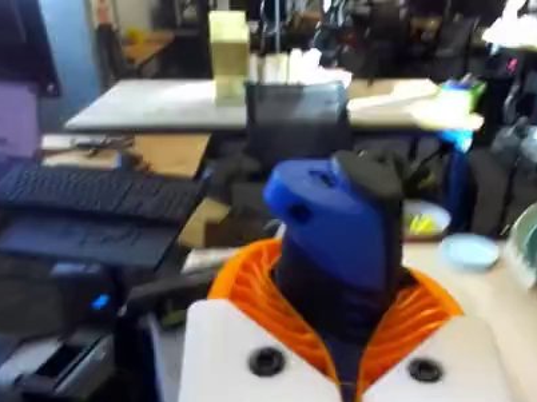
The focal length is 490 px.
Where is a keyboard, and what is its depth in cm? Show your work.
Position in the image: (114, 194)
Opposite edges: (2, 181), (195, 203)
Apparent size = sqrt((195 - 2)^2 + (203 - 181)^2) = 194 px
Actual size: about 43.8 cm
Distance = focal length * actual size / apparent size = 490 * 43.8 / 194 = 110.6 cm
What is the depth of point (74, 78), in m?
2.959
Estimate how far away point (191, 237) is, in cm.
111.8
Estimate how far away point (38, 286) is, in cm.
237.8
